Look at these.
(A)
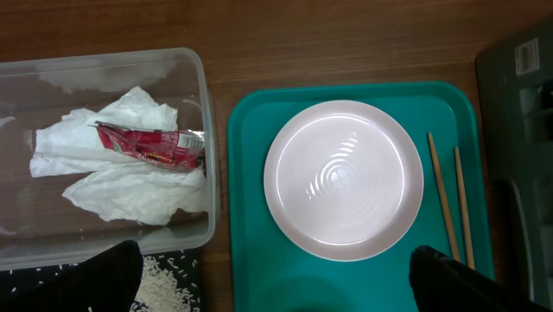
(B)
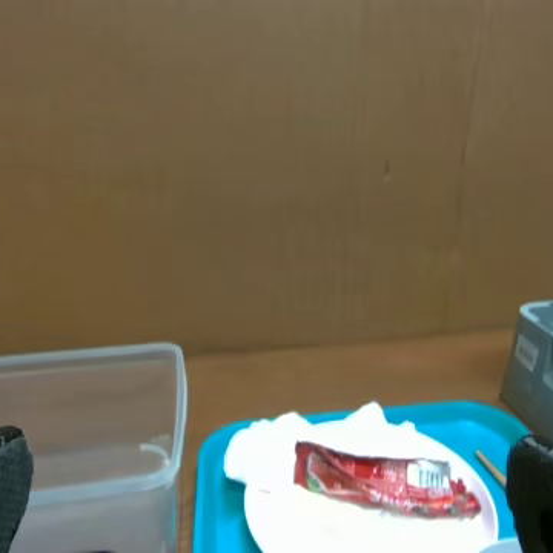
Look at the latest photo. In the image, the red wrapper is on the right.
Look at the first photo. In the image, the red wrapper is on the left.
